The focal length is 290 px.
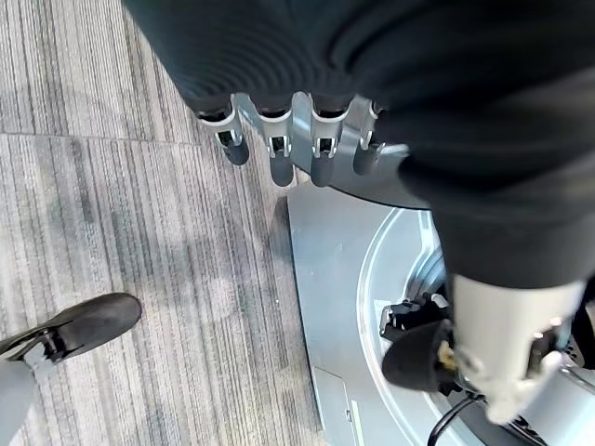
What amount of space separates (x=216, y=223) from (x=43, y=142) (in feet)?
0.842

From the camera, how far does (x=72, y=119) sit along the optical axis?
16.40 inches

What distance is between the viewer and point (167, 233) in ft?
1.567

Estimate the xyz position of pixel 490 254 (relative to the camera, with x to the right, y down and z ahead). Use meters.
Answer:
(0.047, 0.004, 0.074)

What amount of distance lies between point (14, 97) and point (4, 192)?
0.130m

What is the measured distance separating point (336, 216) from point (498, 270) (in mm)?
399

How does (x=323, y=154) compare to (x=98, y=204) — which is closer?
(x=323, y=154)

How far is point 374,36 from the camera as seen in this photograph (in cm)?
5.0

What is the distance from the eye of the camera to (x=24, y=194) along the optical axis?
1.260 feet

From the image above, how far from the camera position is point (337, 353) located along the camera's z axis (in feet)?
1.641

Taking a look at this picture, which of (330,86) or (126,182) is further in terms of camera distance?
(126,182)

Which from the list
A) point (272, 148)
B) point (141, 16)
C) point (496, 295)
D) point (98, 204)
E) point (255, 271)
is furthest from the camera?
point (255, 271)

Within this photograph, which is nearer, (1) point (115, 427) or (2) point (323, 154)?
(2) point (323, 154)

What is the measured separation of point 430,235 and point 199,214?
372mm

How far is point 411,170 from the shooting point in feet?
0.244

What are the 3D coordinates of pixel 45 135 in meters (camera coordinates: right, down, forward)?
(-0.356, -0.144, 0.399)

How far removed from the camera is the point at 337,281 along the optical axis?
48.1 cm

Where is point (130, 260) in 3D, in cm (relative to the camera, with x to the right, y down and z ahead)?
(-26.5, 3.2, 44.7)

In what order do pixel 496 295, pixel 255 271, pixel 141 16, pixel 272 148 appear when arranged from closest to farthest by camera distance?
pixel 141 16 → pixel 496 295 → pixel 272 148 → pixel 255 271

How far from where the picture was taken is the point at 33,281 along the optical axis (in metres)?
0.385

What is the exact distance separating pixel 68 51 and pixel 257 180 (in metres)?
0.334

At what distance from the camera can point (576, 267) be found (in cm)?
7.0

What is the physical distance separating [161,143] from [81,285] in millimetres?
246
